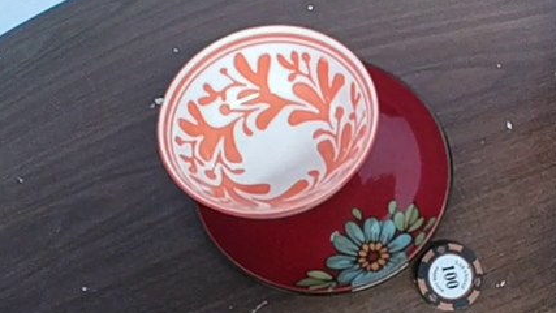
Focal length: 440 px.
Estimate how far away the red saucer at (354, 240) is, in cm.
26.7
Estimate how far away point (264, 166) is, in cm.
25.4
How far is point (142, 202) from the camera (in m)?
0.27
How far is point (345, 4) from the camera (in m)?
0.33
